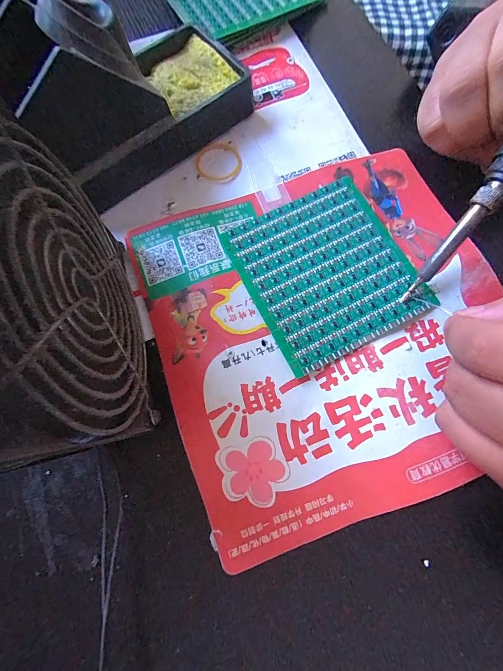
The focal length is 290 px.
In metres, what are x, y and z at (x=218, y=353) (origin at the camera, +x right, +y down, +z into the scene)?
(-0.019, 0.010, 0.165)

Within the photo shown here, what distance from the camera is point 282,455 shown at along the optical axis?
0.154 meters

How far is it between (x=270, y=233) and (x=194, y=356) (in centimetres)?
9.0

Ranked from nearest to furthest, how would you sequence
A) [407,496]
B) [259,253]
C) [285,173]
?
[407,496] → [259,253] → [285,173]

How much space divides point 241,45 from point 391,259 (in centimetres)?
21.3

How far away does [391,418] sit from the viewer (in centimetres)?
15.1

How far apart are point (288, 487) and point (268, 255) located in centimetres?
13.1

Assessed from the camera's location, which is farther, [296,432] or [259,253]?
[259,253]

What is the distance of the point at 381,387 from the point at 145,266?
15.5 cm

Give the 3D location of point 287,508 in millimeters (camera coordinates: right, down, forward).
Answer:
(18, 88, 148)

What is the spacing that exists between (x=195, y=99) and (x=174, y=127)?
0.033 metres

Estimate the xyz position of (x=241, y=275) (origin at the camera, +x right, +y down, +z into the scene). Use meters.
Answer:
(-0.006, -0.036, 0.176)

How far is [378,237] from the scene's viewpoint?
181 mm

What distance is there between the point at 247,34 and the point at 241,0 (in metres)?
0.029

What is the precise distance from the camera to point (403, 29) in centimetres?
47.9

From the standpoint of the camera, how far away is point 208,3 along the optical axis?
23.0 centimetres

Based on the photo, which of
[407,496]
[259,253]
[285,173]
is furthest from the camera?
[285,173]

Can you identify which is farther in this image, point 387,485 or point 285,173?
point 285,173

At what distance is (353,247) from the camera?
18.0 cm

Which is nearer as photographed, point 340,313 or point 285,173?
point 340,313

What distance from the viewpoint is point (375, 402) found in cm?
15.5

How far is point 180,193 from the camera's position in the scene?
199mm

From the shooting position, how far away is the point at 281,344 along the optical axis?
0.541 ft
